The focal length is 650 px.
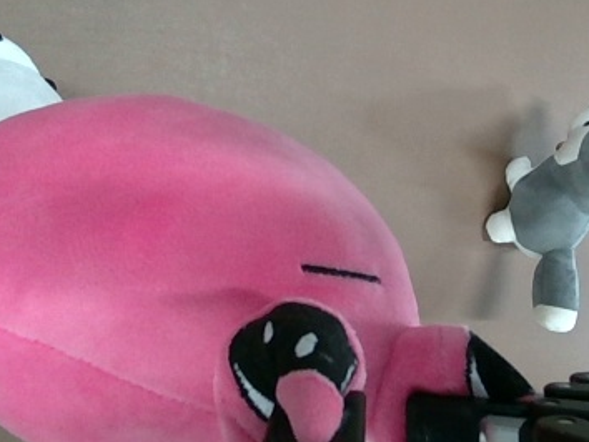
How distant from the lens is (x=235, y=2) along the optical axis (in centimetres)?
54.4

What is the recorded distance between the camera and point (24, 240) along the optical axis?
0.18 m

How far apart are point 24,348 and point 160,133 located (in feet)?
0.23

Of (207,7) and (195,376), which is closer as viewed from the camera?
(195,376)

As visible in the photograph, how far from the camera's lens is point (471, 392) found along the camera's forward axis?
20.7cm

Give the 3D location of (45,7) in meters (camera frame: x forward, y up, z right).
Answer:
(0.471, 0.152, -0.175)

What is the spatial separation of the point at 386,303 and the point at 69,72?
37.8 centimetres

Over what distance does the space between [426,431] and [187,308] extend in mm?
94

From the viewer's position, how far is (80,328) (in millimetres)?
169

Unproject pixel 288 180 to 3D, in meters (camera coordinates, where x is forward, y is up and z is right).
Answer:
(0.196, 0.012, -0.001)

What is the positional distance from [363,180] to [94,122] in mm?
474

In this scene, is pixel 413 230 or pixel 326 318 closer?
pixel 326 318

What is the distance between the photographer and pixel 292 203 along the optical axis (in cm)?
19.1

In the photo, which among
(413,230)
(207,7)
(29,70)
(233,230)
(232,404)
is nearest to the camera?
(232,404)

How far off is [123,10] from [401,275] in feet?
1.25

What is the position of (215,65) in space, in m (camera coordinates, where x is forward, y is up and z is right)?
(0.547, 0.130, -0.065)

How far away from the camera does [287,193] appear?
0.630 ft

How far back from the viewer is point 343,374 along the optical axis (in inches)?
5.81

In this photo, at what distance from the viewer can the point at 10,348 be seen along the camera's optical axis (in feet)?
0.56

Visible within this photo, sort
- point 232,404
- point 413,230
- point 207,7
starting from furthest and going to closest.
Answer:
1. point 413,230
2. point 207,7
3. point 232,404

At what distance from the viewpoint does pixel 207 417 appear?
0.16 meters

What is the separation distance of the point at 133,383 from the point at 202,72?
0.41 metres

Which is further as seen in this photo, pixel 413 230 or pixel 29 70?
pixel 413 230
